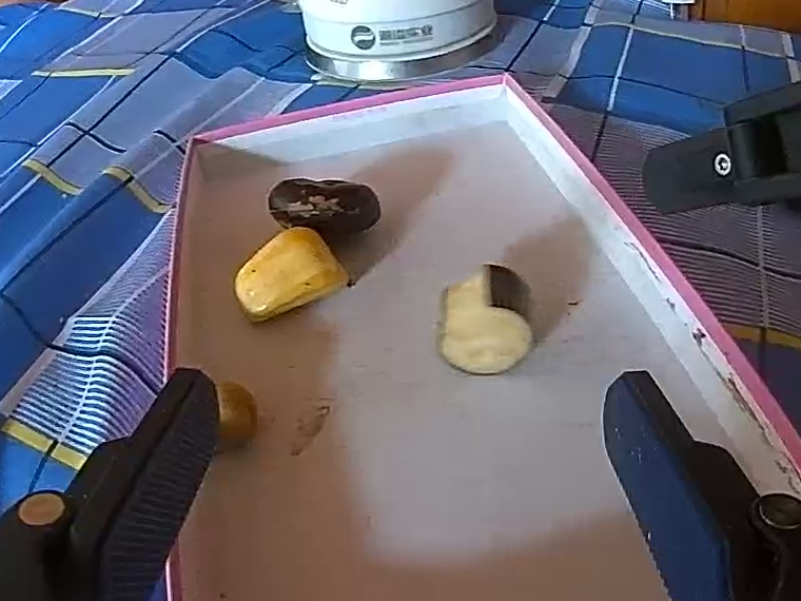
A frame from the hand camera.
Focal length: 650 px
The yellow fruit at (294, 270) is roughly 1.1 inches across.
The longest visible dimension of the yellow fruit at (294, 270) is 1.7 inches.
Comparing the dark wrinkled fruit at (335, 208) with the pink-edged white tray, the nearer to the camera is the pink-edged white tray.
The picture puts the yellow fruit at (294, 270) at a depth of 10.0 inches.
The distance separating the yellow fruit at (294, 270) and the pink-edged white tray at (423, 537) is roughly 4.6 inches.
